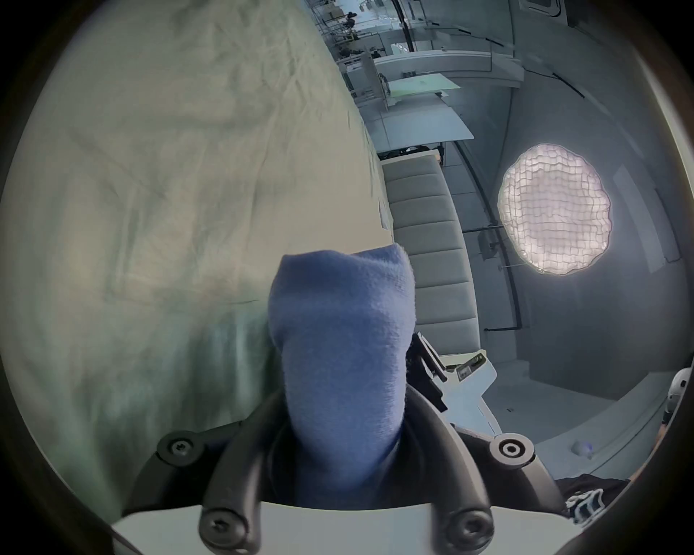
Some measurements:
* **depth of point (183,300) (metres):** 0.079
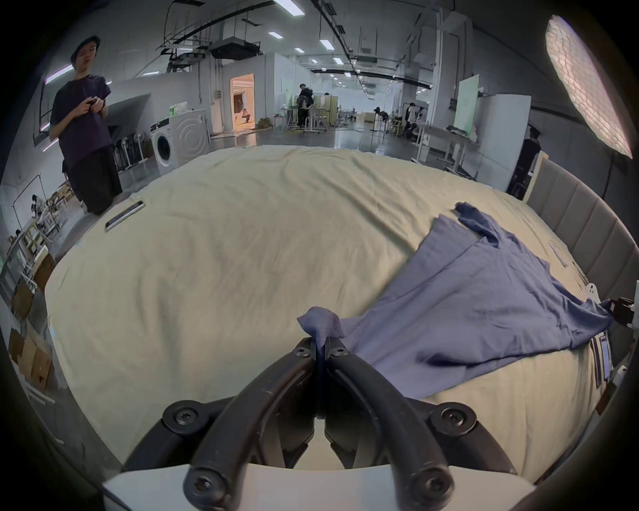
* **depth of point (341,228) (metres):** 0.316
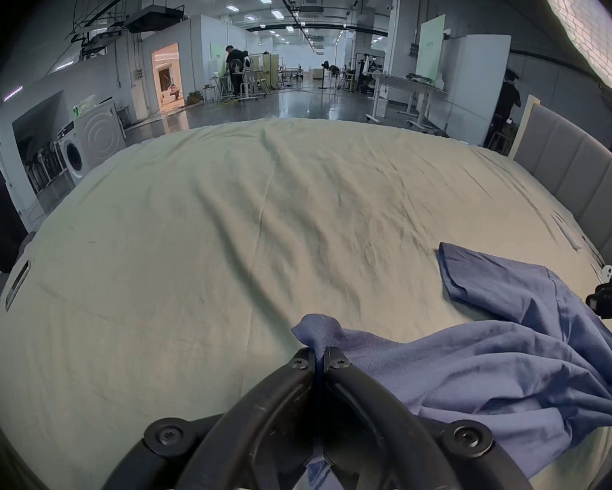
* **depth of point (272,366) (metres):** 0.146
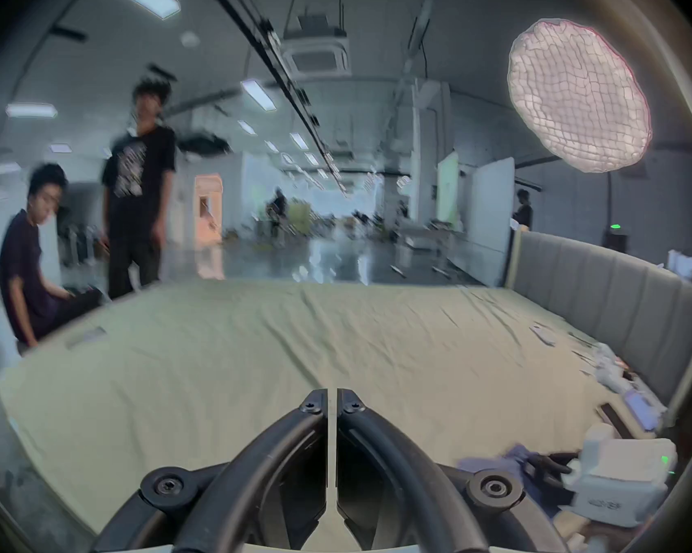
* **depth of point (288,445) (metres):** 0.060
